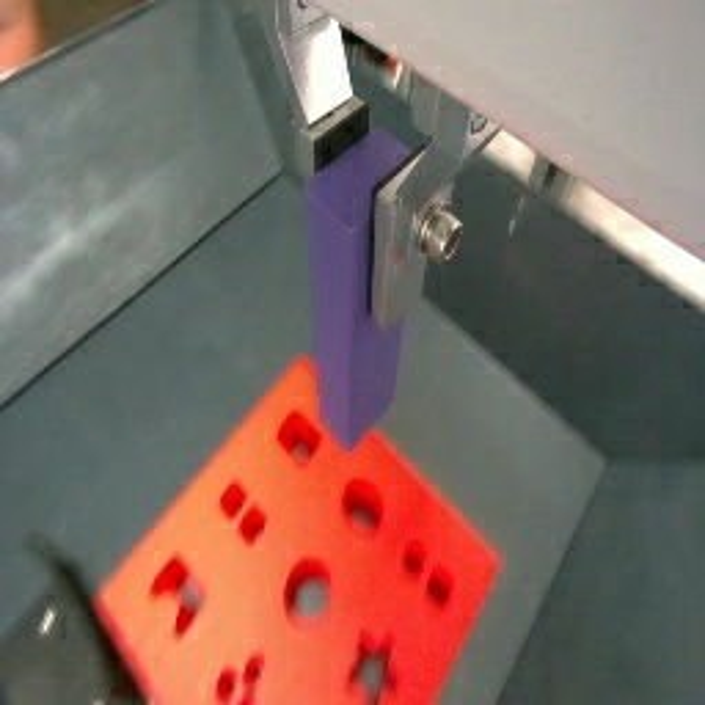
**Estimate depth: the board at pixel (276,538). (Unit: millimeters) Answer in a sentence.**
The board at pixel (276,538) has a depth from the camera of 355mm.

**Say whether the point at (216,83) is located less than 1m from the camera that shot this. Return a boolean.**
True

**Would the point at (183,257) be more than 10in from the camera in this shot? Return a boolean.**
True

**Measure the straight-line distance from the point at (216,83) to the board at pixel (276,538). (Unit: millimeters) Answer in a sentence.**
In the real scene, the point at (216,83) and the board at pixel (276,538) are separated by 447mm, point to point.

